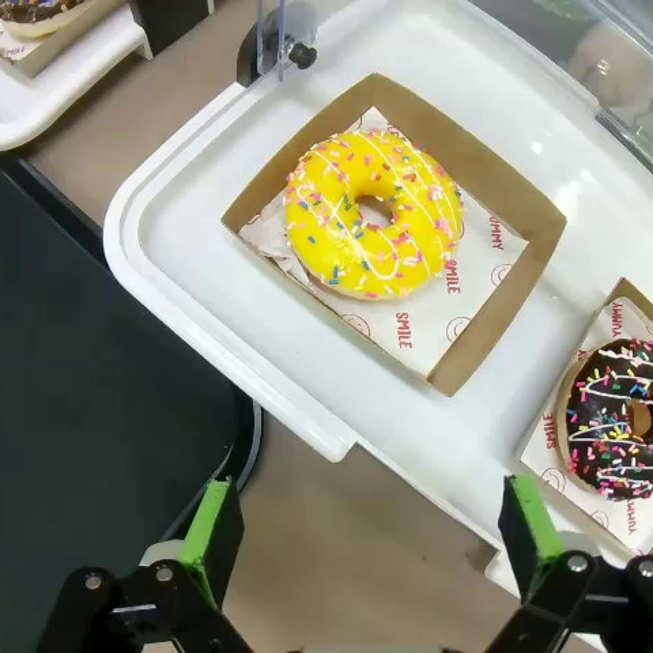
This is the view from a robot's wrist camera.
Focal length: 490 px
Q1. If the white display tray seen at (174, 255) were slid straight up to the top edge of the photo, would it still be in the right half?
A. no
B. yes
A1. A

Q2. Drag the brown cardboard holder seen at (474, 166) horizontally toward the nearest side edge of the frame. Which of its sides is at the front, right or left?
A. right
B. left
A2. A

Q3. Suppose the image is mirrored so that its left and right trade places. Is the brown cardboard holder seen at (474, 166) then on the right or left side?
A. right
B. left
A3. B

